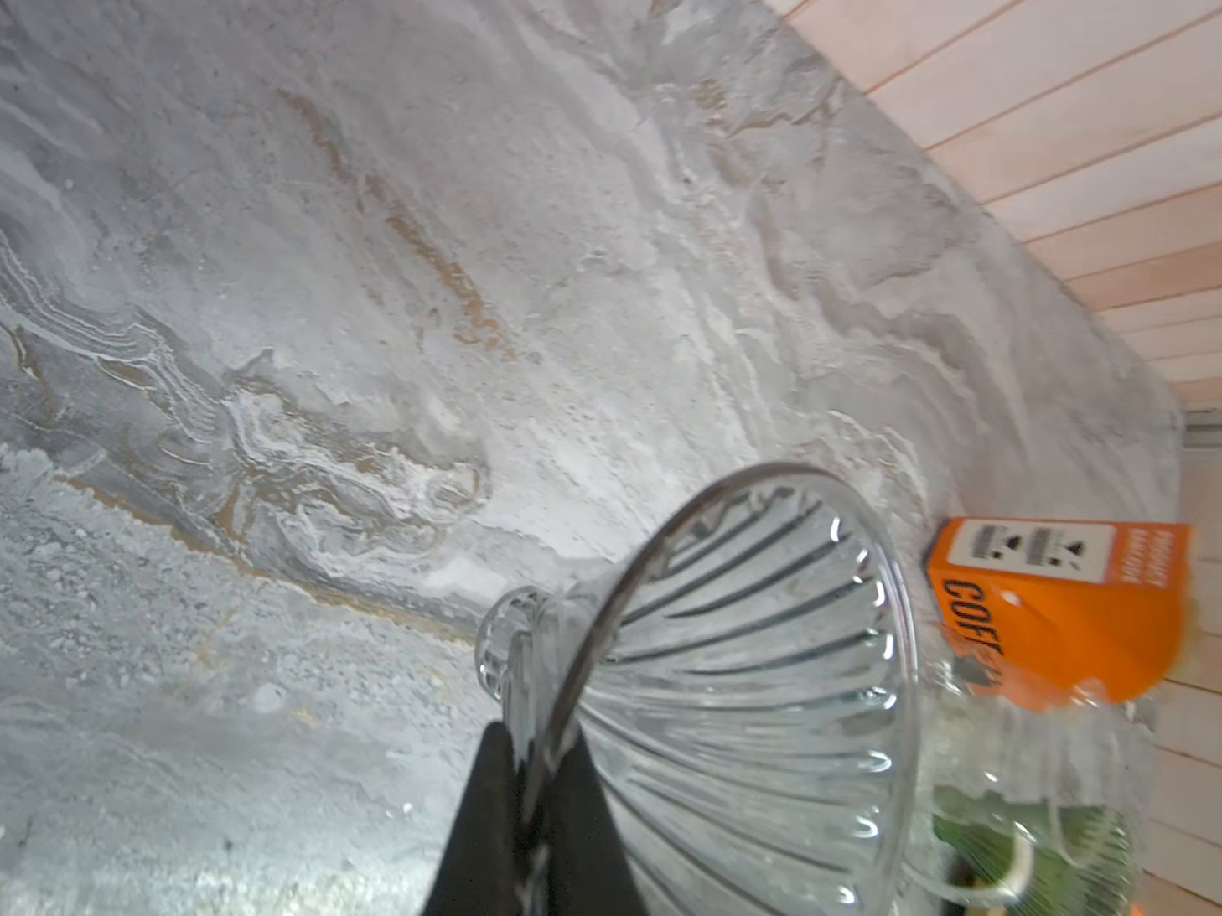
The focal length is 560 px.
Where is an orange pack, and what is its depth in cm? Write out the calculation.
Pixel: (1063, 599)
Edge pixels: (1055, 705), (1060, 521)
Apparent span = √((1060 - 1055)² + (705 - 521)²) = 184 px
Actual span ≈ 11.4 cm
Depth = focal length · actual span / apparent span = 560 · 11.4 / 184 = 34.7 cm
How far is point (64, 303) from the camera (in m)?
0.177
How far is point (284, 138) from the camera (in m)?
0.206
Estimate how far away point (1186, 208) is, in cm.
38.6
